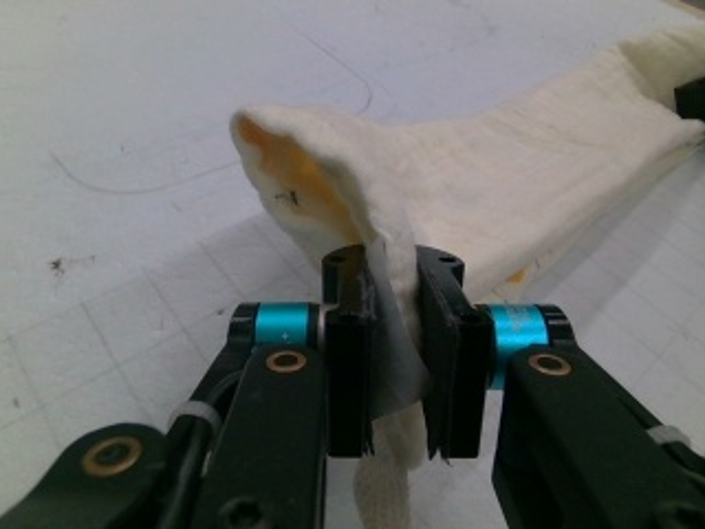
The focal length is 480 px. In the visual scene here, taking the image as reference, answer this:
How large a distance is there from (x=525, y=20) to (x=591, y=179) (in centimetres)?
19.7

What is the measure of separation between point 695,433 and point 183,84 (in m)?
0.23

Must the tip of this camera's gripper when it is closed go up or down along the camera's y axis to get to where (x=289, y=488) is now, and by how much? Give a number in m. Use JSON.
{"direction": "down", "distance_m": 0.016}

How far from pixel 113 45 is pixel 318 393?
0.23m

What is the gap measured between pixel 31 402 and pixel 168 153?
0.10 m

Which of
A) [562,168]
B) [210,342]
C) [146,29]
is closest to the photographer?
[210,342]

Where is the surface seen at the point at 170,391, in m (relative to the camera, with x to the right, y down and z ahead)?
(-0.048, 0.034, 0.125)

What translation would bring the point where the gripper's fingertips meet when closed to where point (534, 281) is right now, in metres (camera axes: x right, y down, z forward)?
(0.057, 0.000, 0.059)

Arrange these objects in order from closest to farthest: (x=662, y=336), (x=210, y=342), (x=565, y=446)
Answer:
(x=565, y=446) → (x=210, y=342) → (x=662, y=336)

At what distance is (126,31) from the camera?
238 mm

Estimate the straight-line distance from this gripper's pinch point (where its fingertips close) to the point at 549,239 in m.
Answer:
0.08

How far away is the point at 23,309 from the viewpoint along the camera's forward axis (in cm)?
13.3

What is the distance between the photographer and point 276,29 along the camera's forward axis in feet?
0.86

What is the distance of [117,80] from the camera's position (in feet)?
0.69

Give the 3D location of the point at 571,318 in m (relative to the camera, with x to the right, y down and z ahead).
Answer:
(0.074, 0.018, 0.164)

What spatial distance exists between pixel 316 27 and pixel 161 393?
0.747 feet

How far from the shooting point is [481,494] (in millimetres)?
122

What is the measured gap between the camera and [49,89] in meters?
0.20

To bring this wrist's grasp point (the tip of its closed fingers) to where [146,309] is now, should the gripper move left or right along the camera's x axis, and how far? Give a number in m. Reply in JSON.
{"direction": "left", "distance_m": 0.069}

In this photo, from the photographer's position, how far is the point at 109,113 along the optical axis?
19.4cm

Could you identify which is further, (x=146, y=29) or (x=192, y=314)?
(x=146, y=29)

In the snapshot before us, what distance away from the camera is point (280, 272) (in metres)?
0.16

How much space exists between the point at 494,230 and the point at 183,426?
12.6 centimetres

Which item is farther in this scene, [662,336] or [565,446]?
[662,336]

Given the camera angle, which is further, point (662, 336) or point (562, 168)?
point (562, 168)

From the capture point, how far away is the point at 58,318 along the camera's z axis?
133 millimetres

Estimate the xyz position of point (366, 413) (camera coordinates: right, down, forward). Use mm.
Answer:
(2, 24, 79)
